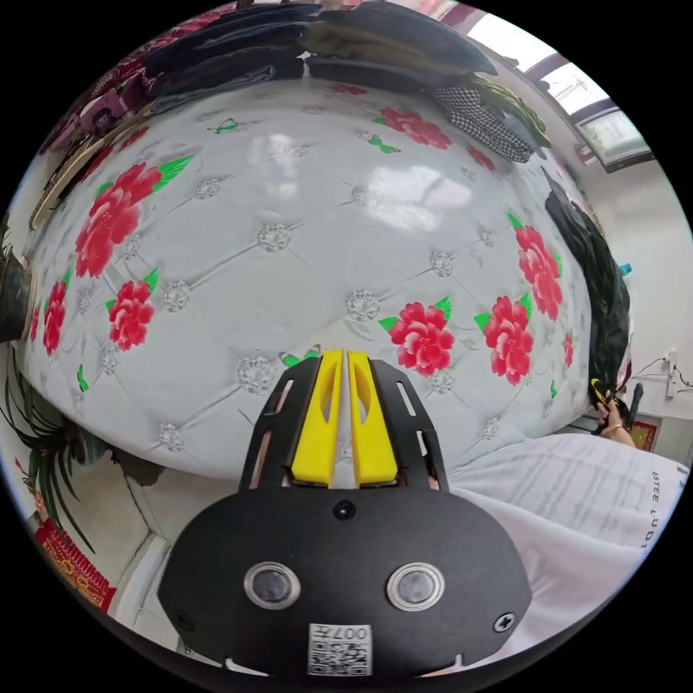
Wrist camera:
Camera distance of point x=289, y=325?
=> 6.7 in
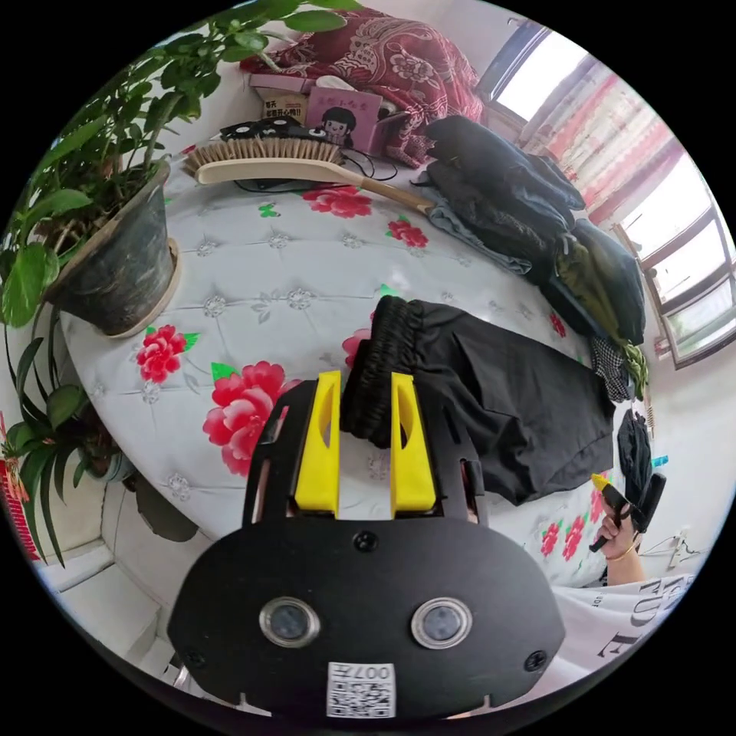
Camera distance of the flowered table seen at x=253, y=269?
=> 9.8 in
